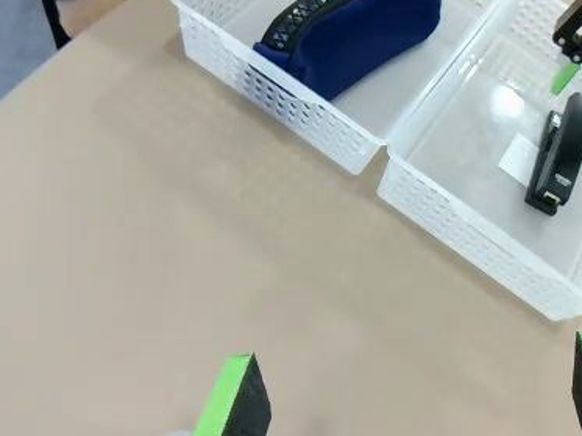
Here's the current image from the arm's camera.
the spot at pixel (x=534, y=328) depth ... 17.4 in
the navy zippered pouch @ (x=358, y=19) depth ... 18.2 in
the spot at pixel (x=553, y=244) depth ... 18.7 in
the black stapler @ (x=559, y=155) depth ... 18.4 in
the spot at pixel (x=535, y=2) depth ... 20.4 in
the spot at pixel (x=16, y=136) depth ... 17.5 in
camera-to-spot at pixel (x=475, y=199) distance ... 18.9 in
the spot at pixel (x=108, y=349) depth estimate ... 15.4 in
